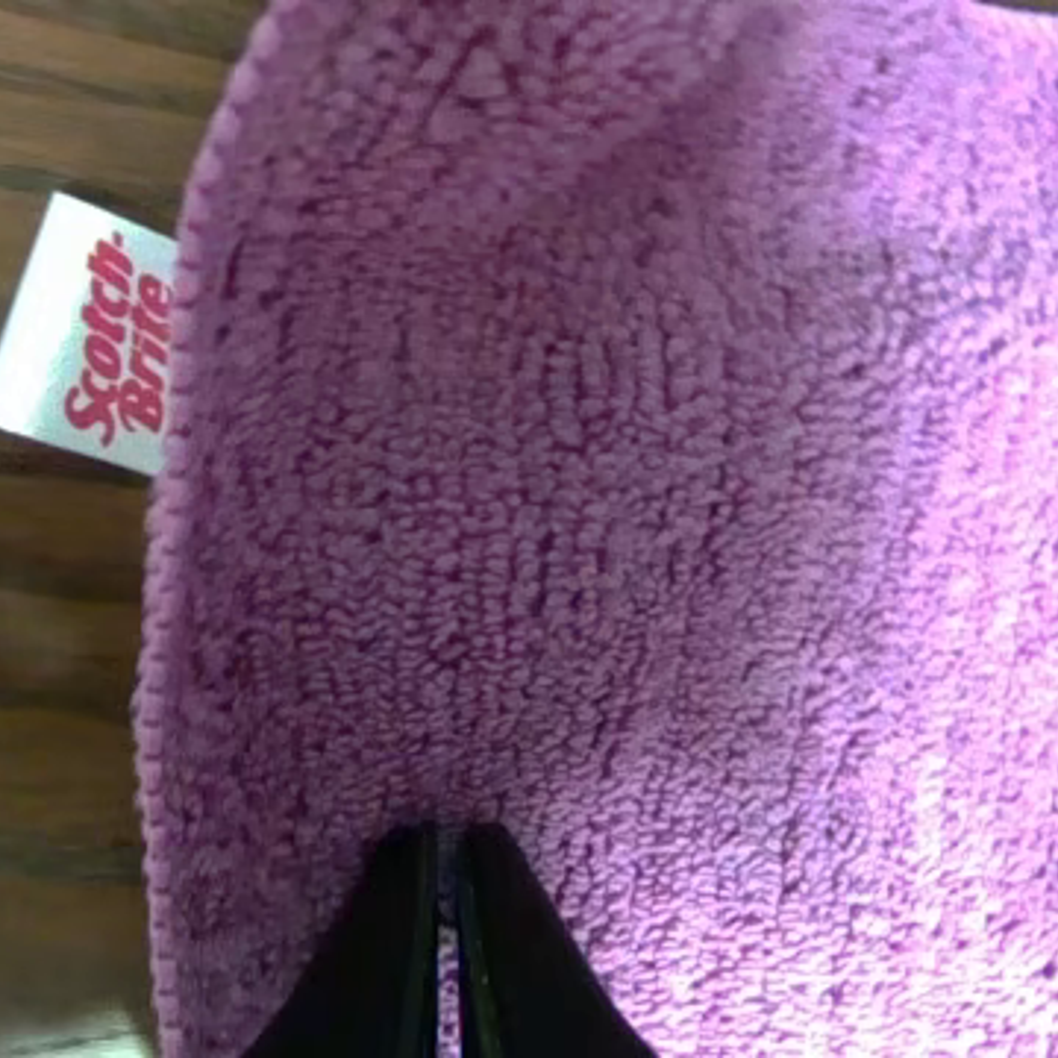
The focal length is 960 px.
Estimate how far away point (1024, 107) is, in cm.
10.2
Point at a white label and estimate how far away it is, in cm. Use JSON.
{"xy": [74, 395], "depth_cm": 8.2}
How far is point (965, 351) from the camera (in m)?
0.10
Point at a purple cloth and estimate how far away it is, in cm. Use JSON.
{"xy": [753, 518], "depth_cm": 9.8}
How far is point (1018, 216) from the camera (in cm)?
10.2
